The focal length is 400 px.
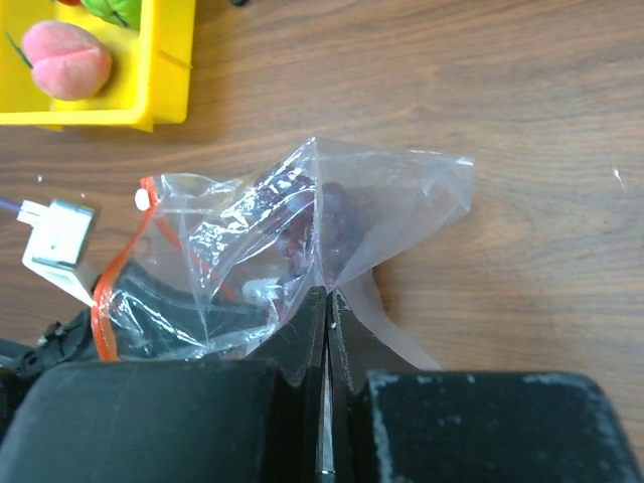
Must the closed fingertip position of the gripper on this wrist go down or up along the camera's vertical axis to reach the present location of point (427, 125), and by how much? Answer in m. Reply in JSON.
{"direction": "up", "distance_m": 0.107}

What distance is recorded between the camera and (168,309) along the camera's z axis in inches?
10.34

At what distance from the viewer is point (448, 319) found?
28.4 centimetres

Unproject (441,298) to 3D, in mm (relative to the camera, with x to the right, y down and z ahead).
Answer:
(80, 37, 286)

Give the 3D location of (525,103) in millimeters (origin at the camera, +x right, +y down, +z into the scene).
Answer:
(129, -96, 259)

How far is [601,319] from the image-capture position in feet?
0.803

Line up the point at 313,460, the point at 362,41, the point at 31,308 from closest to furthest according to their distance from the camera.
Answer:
the point at 313,460, the point at 362,41, the point at 31,308

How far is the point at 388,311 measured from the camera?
303mm

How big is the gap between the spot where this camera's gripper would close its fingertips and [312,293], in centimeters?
1.4

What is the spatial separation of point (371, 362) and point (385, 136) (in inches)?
9.76

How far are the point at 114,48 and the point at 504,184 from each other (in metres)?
0.421

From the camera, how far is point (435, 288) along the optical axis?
0.288 meters

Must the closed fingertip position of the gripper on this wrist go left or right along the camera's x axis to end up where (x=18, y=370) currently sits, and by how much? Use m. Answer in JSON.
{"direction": "left", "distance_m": 0.197}

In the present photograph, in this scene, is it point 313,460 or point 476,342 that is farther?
point 476,342

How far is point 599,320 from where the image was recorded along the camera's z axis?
0.805 ft

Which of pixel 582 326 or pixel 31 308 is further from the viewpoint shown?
pixel 31 308

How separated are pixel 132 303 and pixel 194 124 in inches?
7.73

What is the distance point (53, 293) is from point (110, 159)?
0.625 feet

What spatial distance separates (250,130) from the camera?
35.3cm

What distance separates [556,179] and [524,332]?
103 mm

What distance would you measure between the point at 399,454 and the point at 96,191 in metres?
0.504

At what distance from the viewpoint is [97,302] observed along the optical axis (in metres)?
0.254

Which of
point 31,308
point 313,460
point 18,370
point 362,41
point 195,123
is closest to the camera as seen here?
point 313,460

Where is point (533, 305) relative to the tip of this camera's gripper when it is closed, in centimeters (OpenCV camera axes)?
(13.6, 2.0, 11.1)

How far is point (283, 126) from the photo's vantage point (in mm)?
339

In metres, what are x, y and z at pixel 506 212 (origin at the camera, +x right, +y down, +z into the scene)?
(0.119, -0.024, 0.266)

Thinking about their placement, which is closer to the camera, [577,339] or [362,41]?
[577,339]
